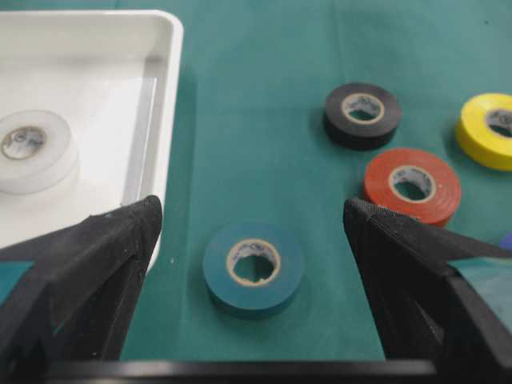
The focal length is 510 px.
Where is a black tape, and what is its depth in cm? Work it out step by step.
Location: (370, 130)
Opposite edges: (325, 109), (398, 123)
Apparent span = √((398 − 325)² + (123 − 109)²) = 74 px
True span ≈ 6.3 cm
Depth = focal length × true span / apparent span = 510 × 6.3 / 74 = 43.4 cm
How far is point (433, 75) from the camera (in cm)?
49.8
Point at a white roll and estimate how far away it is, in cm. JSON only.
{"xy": [38, 148], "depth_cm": 41.9}
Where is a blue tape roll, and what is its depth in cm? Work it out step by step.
Location: (248, 299)
Opposite edges: (203, 270), (302, 270)
Apparent span = 302 − 203 = 99 px
True span ≈ 6.8 cm
Depth = focal length × true span / apparent span = 510 × 6.8 / 99 = 35.0 cm
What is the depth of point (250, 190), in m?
0.414
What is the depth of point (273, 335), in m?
0.342
